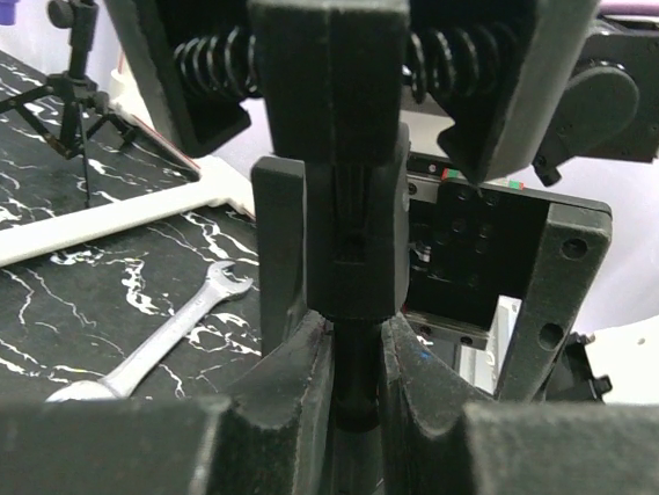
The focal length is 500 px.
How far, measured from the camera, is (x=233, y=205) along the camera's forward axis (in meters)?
0.571

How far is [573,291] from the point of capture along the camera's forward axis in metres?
0.165

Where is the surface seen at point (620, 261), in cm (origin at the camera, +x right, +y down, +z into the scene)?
(34.9, 1.7, 57.3)

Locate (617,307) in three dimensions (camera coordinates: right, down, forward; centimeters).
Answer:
(36.4, 7.6, 60.2)

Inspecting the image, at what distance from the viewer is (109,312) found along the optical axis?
15.91 inches

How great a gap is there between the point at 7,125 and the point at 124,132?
0.111 meters

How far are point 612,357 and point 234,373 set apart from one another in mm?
281

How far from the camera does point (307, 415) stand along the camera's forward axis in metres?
0.070

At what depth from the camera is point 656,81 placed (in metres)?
0.214

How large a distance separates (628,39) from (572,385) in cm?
22.8

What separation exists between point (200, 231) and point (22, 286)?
0.569ft

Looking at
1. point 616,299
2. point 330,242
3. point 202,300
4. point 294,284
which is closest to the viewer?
point 330,242

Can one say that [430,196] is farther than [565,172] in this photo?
No

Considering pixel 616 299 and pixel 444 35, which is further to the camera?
pixel 616 299

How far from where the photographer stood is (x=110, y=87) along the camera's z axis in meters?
0.617

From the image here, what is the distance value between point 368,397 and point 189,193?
454 mm

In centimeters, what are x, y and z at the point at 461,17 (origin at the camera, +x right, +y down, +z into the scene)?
(1.9, -3.2, 6.9)

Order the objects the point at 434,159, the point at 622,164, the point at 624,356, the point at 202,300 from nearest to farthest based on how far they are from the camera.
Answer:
the point at 434,159 → the point at 624,356 → the point at 202,300 → the point at 622,164

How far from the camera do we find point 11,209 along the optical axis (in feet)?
1.465

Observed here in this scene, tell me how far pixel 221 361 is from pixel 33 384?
0.425 ft

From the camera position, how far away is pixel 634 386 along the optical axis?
12.18 inches

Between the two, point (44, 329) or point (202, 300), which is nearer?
point (44, 329)

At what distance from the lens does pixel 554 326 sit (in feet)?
0.569
